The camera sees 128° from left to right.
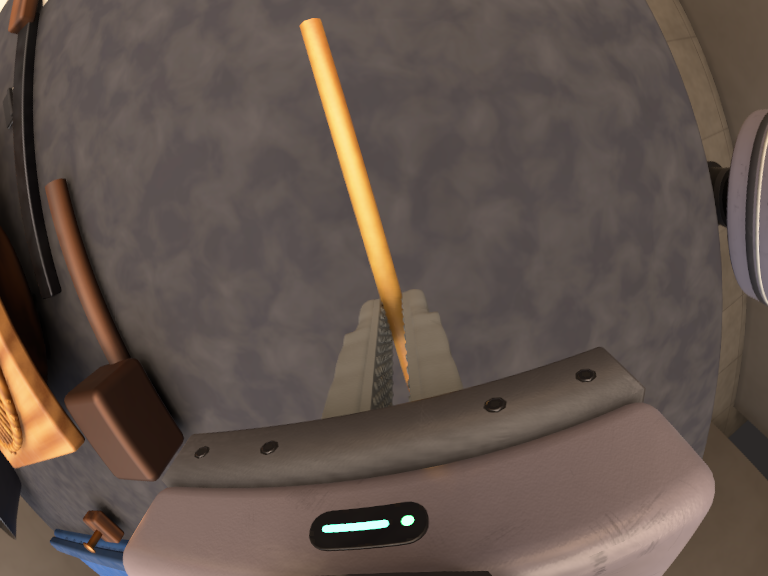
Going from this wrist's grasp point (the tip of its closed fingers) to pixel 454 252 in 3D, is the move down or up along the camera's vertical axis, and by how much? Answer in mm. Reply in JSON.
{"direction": "up", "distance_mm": 47}

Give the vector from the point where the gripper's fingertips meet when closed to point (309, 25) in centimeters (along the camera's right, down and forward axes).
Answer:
(-4.4, -14.5, -5.2)

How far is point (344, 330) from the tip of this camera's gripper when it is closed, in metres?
0.152

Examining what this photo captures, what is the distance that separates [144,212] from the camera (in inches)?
11.55

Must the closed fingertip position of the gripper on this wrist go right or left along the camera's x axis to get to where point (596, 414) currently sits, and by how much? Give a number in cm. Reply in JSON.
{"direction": "right", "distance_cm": 3.3}

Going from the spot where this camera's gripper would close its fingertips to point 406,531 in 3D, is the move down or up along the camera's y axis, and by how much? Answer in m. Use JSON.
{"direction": "down", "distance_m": 0.021}

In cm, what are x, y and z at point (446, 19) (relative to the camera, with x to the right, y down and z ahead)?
(5.5, -23.8, 23.5)

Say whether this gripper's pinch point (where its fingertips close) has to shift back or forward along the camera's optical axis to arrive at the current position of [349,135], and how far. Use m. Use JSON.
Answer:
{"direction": "back", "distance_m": 0.033}

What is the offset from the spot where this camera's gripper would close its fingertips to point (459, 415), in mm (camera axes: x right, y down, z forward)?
(8, 11, -121)

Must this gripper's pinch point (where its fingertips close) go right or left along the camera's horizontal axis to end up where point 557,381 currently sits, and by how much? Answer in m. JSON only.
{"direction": "right", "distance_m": 0.029}

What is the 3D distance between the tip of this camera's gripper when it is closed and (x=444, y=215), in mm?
140

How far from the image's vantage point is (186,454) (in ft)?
0.234

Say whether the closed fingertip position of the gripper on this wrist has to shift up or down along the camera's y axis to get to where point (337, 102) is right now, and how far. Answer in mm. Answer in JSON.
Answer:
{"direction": "up", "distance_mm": 103}

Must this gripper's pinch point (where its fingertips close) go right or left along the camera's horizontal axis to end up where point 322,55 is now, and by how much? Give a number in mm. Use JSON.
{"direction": "left", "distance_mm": 37}

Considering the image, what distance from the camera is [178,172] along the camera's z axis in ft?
0.923

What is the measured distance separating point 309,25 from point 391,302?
150mm

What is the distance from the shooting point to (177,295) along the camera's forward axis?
12.64 inches

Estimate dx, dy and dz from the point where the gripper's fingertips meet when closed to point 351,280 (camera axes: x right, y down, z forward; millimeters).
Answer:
(-37, -22, 127)
